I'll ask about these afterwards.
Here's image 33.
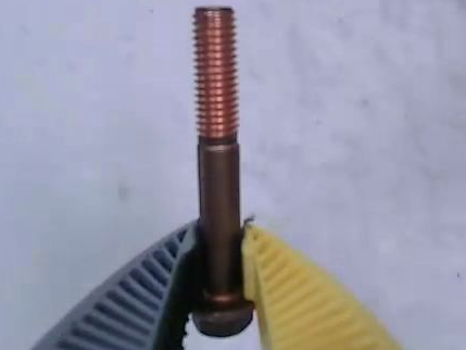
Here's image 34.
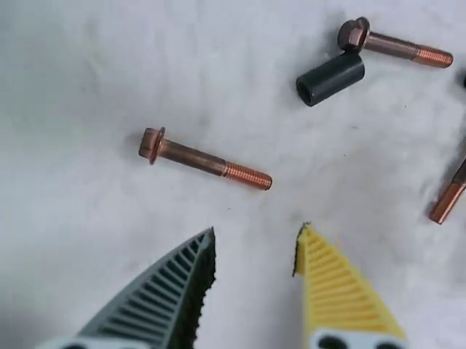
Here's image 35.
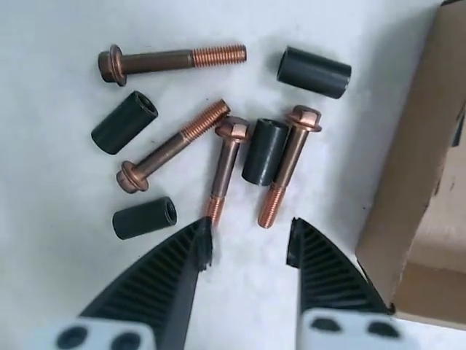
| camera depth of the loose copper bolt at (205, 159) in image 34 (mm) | 182 |
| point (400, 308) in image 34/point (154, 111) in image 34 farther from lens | point (400, 308) in image 34 |
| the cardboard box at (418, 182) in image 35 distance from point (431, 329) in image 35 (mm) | 136 |
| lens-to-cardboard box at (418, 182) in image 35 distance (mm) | 157 |
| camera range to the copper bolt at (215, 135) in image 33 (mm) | 108 |
